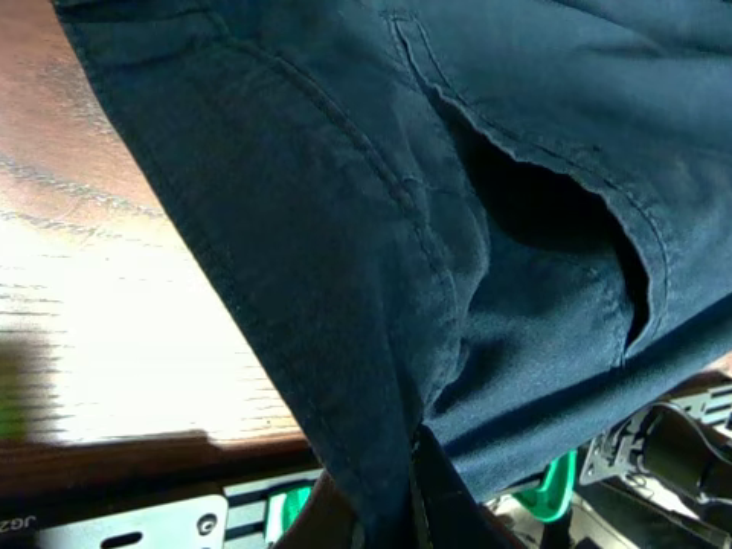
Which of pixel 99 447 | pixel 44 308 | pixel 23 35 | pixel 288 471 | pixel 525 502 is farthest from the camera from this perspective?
pixel 525 502

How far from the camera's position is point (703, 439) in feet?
1.327

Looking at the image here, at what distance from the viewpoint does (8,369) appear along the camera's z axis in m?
0.200

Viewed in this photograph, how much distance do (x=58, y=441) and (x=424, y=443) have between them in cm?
20.1

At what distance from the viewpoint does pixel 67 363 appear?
0.691 ft

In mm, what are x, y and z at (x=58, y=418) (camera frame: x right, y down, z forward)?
(-131, 61, 215)

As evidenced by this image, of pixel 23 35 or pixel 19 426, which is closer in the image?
pixel 23 35

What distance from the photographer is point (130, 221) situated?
0.206 meters

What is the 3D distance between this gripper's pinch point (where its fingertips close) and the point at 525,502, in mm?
343

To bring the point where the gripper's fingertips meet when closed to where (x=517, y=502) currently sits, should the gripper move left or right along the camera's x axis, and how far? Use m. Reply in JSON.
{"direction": "right", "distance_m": 0.117}

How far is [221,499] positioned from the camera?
23.2cm

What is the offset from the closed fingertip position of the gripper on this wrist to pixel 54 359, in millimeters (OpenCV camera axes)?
(-131, 1, 112)

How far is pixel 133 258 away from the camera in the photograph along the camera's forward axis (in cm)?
21.1

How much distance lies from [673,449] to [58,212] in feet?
1.563

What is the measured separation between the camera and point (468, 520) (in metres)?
0.059

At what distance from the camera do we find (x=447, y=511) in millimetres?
61

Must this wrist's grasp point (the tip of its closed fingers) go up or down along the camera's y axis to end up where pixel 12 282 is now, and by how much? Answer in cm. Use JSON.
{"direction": "up", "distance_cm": 3.1}

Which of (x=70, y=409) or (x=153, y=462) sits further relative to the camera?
(x=153, y=462)

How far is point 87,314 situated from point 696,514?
47.5 cm

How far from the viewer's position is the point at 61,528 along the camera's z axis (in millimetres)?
200

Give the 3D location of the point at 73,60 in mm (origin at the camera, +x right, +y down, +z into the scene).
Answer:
(-105, -77, 181)

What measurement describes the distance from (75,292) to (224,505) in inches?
4.61

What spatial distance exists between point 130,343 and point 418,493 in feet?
0.623

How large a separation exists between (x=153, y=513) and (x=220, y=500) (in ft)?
0.094

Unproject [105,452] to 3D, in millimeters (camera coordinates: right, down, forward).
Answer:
(-118, 81, 229)

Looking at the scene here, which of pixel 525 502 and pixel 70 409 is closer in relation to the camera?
pixel 70 409

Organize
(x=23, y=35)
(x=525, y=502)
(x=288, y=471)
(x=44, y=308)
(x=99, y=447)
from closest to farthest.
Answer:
(x=23, y=35) < (x=44, y=308) < (x=99, y=447) < (x=288, y=471) < (x=525, y=502)
